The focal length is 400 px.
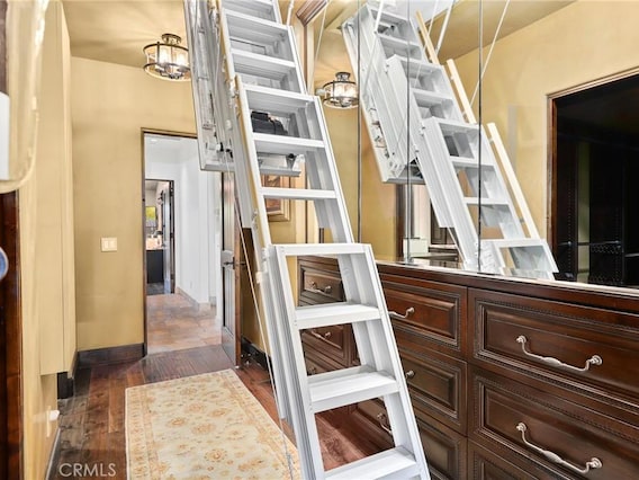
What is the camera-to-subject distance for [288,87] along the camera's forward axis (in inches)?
87.4

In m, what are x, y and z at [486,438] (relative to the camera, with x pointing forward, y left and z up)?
(1.45, -0.62, -0.74)

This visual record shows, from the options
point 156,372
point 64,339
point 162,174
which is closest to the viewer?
point 64,339

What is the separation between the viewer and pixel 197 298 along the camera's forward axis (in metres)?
6.57

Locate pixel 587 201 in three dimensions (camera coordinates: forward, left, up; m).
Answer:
(1.74, -1.20, 0.17)

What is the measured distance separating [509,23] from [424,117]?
65 centimetres

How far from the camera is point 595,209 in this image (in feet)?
5.61

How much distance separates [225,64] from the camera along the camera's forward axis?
77.0 inches

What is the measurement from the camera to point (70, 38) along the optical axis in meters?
3.36

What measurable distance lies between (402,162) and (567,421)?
1758 millimetres

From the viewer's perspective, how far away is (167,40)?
3139 mm

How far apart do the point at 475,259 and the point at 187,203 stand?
20.3ft

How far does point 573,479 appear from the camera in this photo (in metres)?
1.17

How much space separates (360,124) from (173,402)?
8.07 feet

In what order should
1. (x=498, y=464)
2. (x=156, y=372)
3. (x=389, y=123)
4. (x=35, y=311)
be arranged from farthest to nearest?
(x=156, y=372), (x=389, y=123), (x=35, y=311), (x=498, y=464)

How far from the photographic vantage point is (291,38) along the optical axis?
7.35 ft

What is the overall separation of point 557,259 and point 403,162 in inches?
44.3

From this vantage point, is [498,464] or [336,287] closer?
[498,464]

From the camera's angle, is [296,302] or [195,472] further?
[296,302]

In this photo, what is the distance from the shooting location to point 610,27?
166cm

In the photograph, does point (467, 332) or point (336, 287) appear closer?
point (467, 332)

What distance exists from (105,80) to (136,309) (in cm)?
221

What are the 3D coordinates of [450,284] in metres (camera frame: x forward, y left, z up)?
(1.61, -0.54, -0.18)
